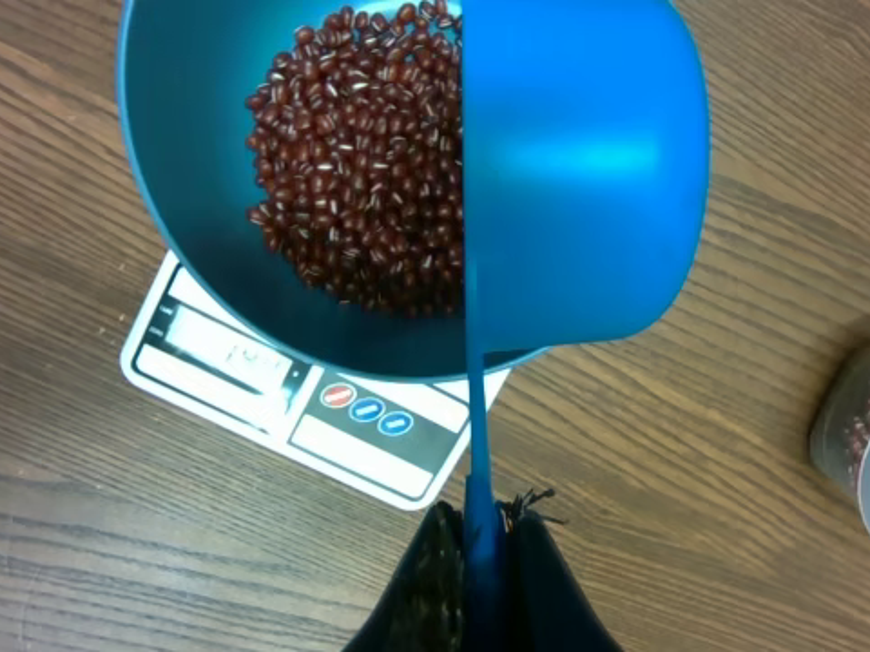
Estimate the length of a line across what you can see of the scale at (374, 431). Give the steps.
Real size ~ 15.3 cm
Edges: (138, 314), (459, 456)
Size in pixels = sqrt((459 - 138)**2 + (456 - 314)**2) = 351 px
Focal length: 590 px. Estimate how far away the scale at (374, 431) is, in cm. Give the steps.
Distance from the camera = focal length * real size / size in pixels = 590 * 15.3 / 351 = 25.7 cm
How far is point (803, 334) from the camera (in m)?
0.316
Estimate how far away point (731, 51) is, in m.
0.291
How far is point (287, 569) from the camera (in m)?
0.288
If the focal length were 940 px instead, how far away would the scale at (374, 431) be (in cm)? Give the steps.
Distance from the camera = focal length * real size / size in pixels = 940 * 15.3 / 351 = 41.0 cm
